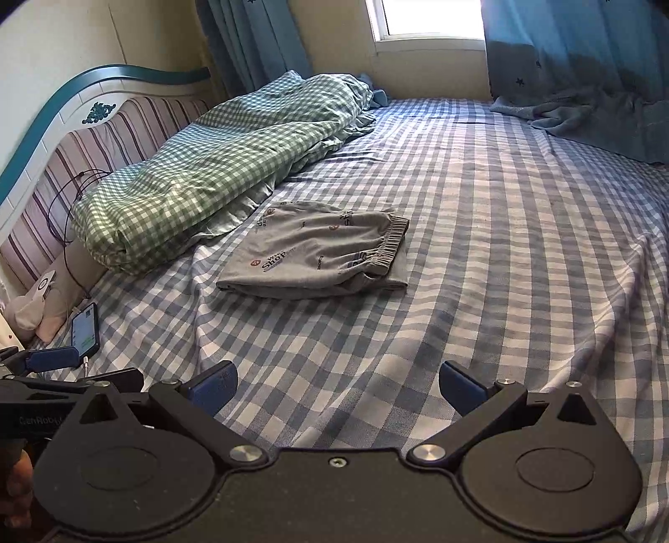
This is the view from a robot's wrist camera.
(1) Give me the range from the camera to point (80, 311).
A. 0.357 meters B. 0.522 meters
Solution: B
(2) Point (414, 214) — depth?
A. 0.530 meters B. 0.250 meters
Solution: A
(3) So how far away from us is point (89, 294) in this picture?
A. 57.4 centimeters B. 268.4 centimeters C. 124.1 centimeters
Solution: A
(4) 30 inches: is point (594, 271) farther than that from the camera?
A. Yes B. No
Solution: B
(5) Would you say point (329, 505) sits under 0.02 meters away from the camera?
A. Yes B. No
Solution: B
